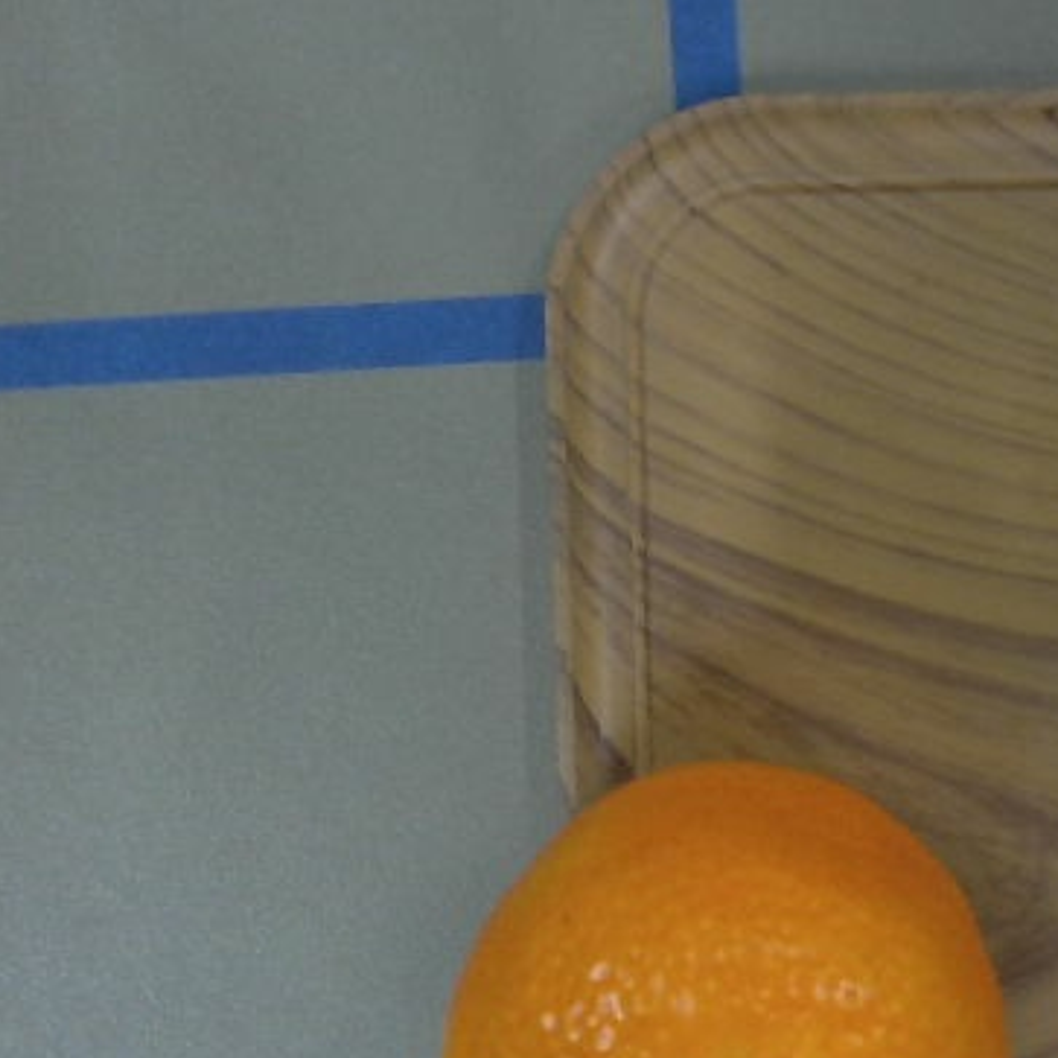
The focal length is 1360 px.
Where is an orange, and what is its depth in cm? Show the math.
Position in the image: (738, 957)
Opposite edges: (473, 951), (983, 951)
Size in pixels = 983 - 473 = 510 px
Real size ≈ 6.0 cm
Depth = focal length × real size / size in pixels = 1360 × 6.0 / 510 = 16.0 cm
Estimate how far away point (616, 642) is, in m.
0.195
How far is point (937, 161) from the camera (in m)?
0.189
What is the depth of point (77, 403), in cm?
20.4
